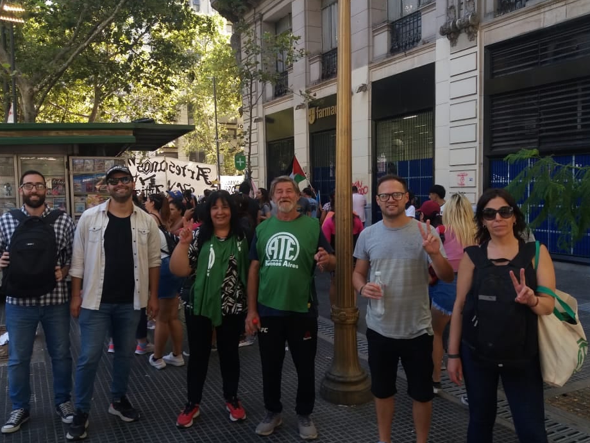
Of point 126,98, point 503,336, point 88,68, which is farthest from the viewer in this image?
point 126,98

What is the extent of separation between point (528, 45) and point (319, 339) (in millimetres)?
8585

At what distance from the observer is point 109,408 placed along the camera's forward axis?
4.27 metres

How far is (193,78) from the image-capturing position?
15.3m

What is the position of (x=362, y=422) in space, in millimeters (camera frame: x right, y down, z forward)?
(520, 1541, 4118)

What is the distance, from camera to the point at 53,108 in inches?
895

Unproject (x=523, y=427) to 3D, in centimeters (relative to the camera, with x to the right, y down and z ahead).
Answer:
(115, 103, 269)

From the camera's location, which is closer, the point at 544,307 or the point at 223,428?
the point at 544,307

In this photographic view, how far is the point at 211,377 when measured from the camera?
5114 millimetres

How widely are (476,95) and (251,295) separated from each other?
33.4ft

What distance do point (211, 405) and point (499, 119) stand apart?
1005cm

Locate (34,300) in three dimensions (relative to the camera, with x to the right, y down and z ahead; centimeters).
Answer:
(-191, 58, 393)

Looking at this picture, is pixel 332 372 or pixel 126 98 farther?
pixel 126 98

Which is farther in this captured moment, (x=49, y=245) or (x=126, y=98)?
(x=126, y=98)

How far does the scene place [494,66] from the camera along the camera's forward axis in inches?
478

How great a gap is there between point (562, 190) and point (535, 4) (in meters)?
8.53

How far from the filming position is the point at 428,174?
1434 cm

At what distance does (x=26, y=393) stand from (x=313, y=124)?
16027 mm

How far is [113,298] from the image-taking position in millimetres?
3937

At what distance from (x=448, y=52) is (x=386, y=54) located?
2.76 m

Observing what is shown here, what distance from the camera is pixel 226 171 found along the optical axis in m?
48.9

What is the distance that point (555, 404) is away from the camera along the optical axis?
441 centimetres

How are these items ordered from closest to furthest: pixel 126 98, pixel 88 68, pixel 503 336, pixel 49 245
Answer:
pixel 503 336 < pixel 49 245 < pixel 88 68 < pixel 126 98
